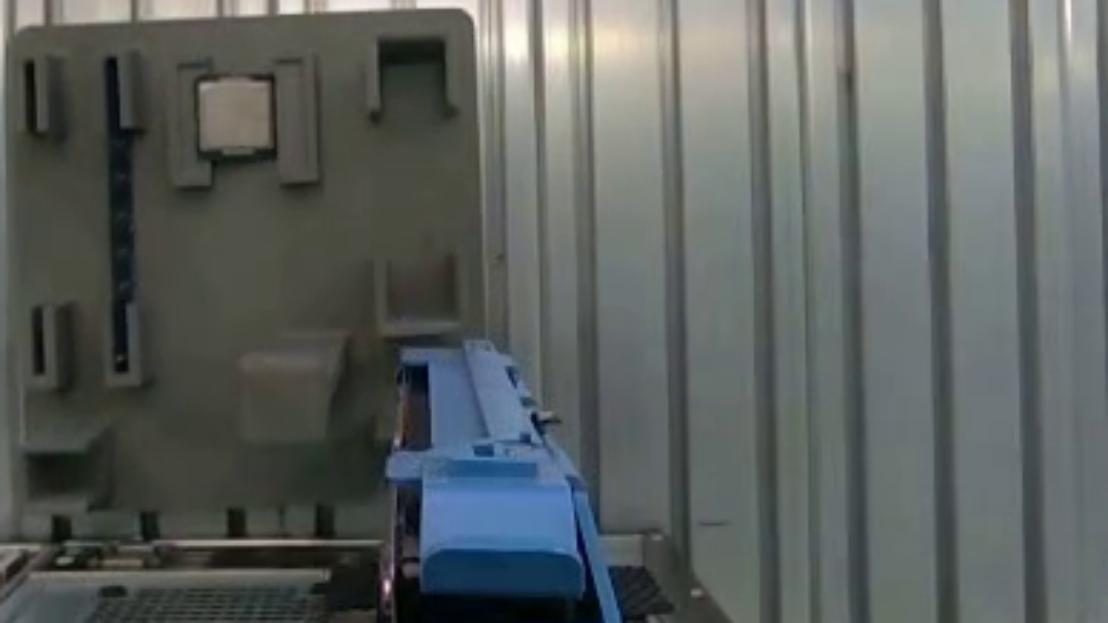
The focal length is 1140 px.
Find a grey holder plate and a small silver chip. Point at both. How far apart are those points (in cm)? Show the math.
Grey holder plate: at (247, 258), depth ≈ 50.5 cm
Small silver chip: at (235, 115), depth ≈ 49.8 cm
Gap in the image plane ≈ 6.3 cm
Depth gap = 50.5 − 49.8 = 0.7 cm
Straight-line distance = √(gap in the image plane² + depth gap²) = √(6.3² + 0.7²) = 6.3 cm
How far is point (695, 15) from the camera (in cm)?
51.6
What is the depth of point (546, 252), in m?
0.514
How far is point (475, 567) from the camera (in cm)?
12.4
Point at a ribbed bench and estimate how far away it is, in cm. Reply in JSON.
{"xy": [932, 195], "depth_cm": 51.4}
